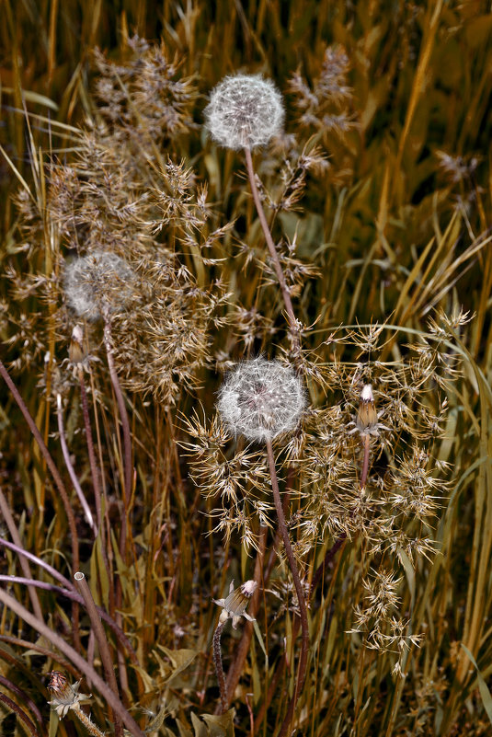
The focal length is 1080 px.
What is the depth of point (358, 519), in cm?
58.5
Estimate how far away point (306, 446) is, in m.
0.579
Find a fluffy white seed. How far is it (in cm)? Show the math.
Location: (261, 399)
Opposite edges: (218, 408), (303, 391)
Size in the image = √((303 − 218)² + (408 − 391)²) = 87 px
Real size ≈ 4.4 cm
Distance from the camera = focal length × real size / size in the image = 1080 × 4.4 / 87 = 54.6 cm
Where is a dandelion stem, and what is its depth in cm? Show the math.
Location: (297, 589)
Opposite edges: (269, 440), (286, 732)
Size in the image = √((286 − 269)² + (732 − 440)²) = 292 px
Real size ≈ 15.7 cm
Distance from the camera = focal length × real size / size in the image = 1080 × 15.7 / 292 = 58.1 cm
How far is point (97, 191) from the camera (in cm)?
64.1
